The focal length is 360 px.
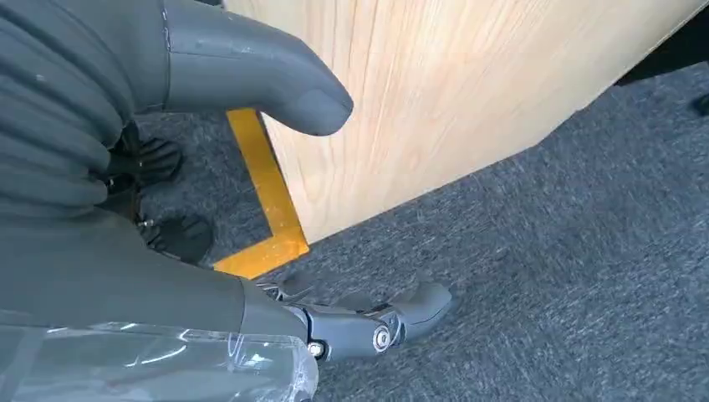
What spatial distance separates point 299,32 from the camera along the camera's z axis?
20.6 cm

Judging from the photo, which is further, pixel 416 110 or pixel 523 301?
pixel 523 301

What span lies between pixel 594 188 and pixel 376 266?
481 millimetres

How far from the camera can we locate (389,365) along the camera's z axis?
25.33 inches

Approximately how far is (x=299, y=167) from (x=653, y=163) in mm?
784

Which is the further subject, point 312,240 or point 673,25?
point 312,240

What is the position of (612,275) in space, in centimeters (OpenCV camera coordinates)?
(49.9, 13.9, 69.5)

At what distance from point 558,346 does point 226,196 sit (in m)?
0.691

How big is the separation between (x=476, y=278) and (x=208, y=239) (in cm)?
51.7

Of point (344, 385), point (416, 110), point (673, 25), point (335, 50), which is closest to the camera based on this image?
point (335, 50)

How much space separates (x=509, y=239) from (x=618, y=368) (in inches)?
11.44

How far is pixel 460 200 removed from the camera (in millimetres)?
731

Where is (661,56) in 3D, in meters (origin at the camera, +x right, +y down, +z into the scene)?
(0.447, -0.214, 0.523)

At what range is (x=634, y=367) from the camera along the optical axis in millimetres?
649

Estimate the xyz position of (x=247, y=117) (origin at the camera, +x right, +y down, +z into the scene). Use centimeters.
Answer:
(-23.2, -18.5, 77.6)

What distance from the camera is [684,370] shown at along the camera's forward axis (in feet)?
2.140

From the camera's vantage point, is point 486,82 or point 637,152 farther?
point 637,152

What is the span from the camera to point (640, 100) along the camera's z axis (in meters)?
0.787

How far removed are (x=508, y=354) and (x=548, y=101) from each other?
0.440 m

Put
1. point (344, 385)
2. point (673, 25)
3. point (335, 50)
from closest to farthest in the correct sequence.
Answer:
point (335, 50) → point (673, 25) → point (344, 385)

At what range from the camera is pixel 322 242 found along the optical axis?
2.296ft

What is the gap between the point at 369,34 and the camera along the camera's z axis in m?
0.232

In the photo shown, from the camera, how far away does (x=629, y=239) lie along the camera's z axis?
2.342 feet
